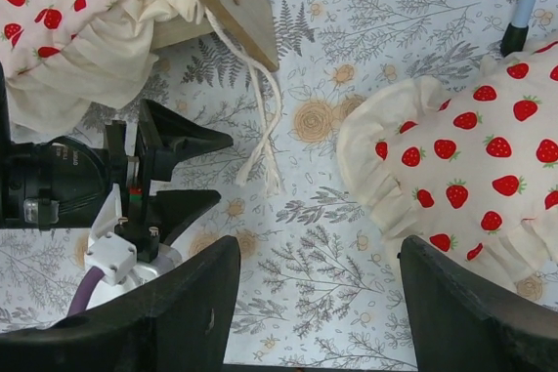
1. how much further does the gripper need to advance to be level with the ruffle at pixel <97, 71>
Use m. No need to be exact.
Roughly 0.24m
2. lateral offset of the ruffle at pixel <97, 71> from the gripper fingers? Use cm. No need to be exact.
20cm to the left
